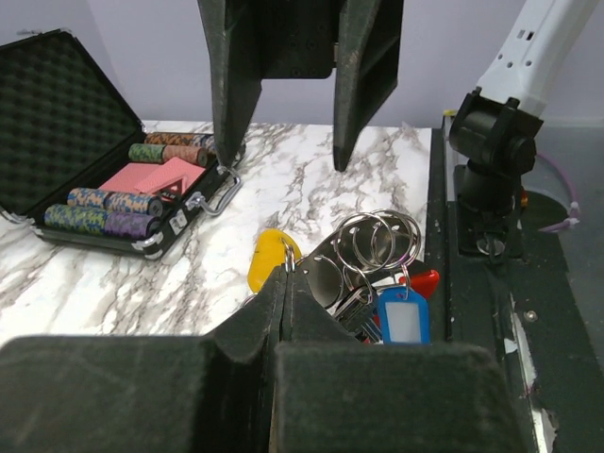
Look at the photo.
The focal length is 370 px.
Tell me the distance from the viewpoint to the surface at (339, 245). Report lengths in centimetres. Approximately 15.2 centimetres.
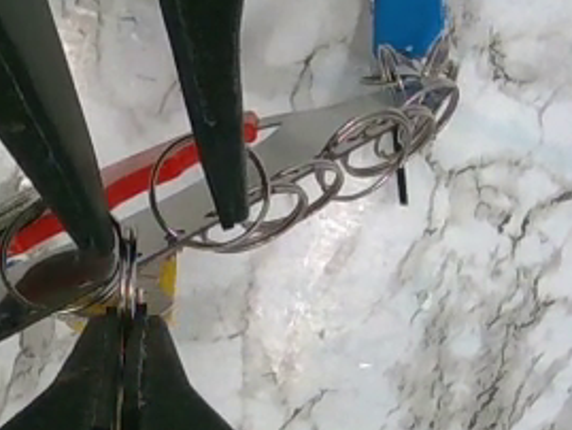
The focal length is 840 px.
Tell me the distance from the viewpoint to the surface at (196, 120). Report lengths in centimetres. Approximately 11.9 centimetres.
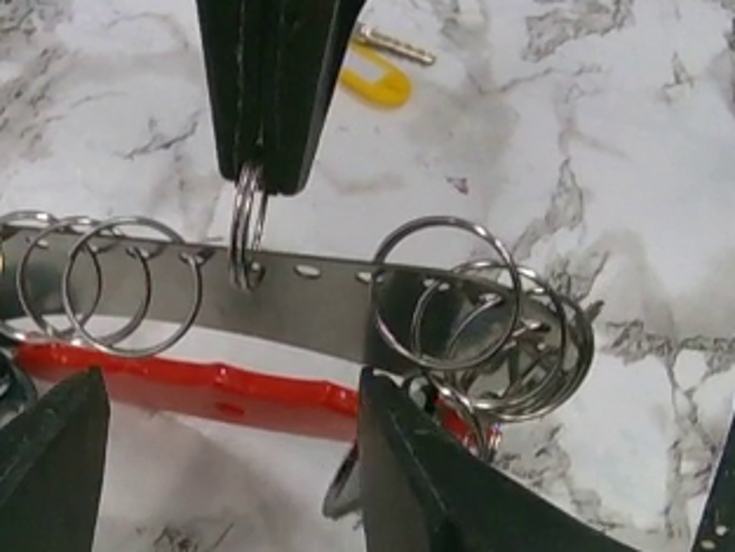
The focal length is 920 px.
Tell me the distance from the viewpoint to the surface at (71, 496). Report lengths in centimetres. Approximately 11.7 centimetres.
